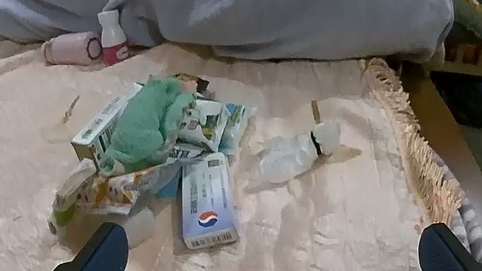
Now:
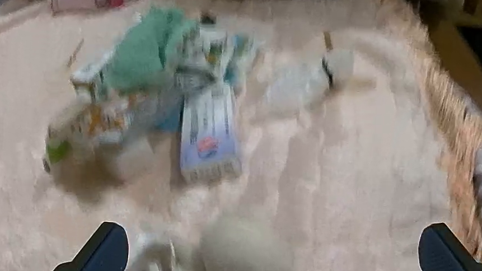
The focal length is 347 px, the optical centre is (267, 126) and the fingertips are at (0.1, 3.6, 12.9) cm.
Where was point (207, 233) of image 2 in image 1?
out of view
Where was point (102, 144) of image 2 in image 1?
[109, 214]
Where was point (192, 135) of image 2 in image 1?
[192, 205]
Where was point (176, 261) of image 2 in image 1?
out of view
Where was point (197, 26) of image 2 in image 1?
[194, 97]
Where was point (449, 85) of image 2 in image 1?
[428, 153]
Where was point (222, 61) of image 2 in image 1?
[217, 132]
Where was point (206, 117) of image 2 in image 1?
[204, 188]
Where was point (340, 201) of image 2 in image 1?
[330, 267]
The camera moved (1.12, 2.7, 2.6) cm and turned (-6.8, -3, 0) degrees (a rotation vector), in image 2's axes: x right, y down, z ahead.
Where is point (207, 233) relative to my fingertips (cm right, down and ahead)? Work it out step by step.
Same point in image 1: out of view, so can't triangulate
Depth by eye ≈ 17.0 cm
Right of the camera ≈ -3.1 cm
Down from the camera ≈ 5.5 cm
Offset = (right, down, depth) − fingertips = (-3.1, 5.5, 17.0) − (0.1, 3.6, 12.9) = (-3.2, 1.9, 4.1) cm
Is that point where the fingertips would close? no
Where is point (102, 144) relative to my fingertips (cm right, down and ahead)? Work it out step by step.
Same point in image 1: (109, 214)
Lens distortion: too large to triangulate
Depth by eye ≈ 25.6 cm
Right of the camera ≈ -13.2 cm
Down from the camera ≈ 1.4 cm
Offset = (right, down, depth) − fingertips = (-13.2, 1.4, 25.6) − (0.1, 3.6, 12.9) = (-13.3, -2.2, 12.7) cm
Is that point where the fingertips would close? no
